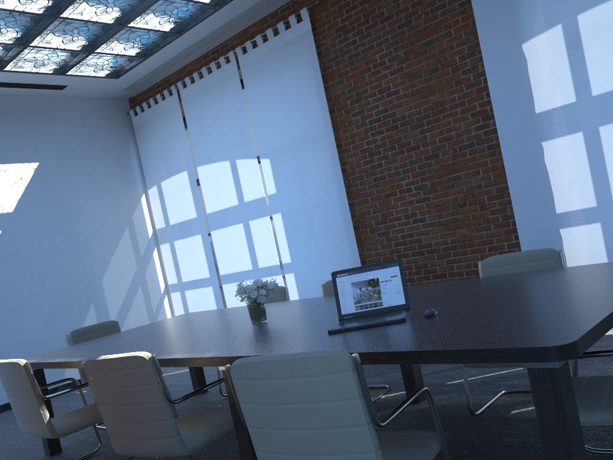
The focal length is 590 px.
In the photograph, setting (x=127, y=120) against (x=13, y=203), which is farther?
(x=127, y=120)

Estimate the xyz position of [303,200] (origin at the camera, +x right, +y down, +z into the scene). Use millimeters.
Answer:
(-35, -345, 7018)

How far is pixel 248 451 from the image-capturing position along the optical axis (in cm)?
301

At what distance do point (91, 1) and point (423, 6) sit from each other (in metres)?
3.23

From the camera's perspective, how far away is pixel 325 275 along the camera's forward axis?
6.94 metres

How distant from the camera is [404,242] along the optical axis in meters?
6.24

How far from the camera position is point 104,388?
3049 mm

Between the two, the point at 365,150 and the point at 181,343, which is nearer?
the point at 181,343

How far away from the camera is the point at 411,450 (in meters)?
2.27

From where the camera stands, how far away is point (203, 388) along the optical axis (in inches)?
122

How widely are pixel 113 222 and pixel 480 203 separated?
215 inches

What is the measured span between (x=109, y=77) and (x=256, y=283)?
5401 millimetres

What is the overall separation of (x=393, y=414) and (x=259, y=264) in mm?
5725

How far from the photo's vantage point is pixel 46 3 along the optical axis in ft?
18.9

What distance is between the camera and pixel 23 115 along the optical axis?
26.4 feet

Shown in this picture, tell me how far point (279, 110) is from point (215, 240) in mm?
2125

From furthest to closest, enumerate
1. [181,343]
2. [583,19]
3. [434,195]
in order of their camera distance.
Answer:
[434,195] → [583,19] → [181,343]

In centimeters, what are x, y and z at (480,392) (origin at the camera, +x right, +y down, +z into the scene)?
(121, 113, 408)

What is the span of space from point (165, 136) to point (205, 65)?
1262 mm

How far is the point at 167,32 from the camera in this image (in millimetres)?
7062

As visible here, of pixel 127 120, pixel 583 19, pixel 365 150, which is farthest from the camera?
pixel 127 120

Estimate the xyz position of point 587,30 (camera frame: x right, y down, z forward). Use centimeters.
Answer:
(222, -157, 478)

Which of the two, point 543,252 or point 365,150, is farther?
point 365,150
